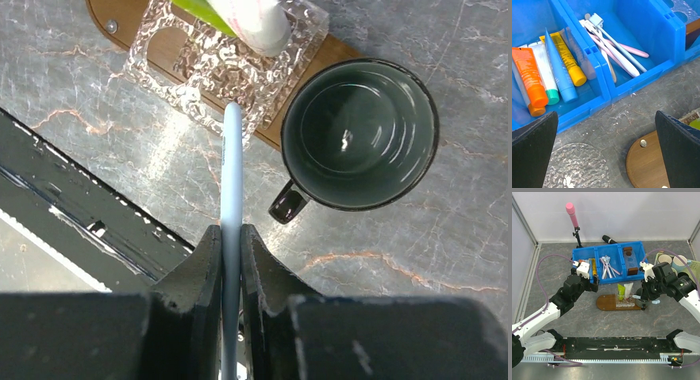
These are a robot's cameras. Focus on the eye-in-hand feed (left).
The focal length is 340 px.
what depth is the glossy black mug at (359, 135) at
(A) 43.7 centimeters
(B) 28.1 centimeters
(B) 28.1 centimeters

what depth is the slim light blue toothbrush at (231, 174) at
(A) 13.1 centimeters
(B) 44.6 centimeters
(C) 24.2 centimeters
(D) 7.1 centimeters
(A) 13.1 centimeters

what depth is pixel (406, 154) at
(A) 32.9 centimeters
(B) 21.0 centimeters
(B) 21.0 centimeters

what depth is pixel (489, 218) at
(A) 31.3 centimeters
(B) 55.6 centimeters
(A) 31.3 centimeters

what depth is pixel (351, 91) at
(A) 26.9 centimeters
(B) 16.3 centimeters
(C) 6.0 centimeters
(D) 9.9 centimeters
(A) 26.9 centimeters

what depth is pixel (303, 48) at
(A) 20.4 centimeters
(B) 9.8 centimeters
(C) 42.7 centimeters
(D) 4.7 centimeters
(A) 20.4 centimeters

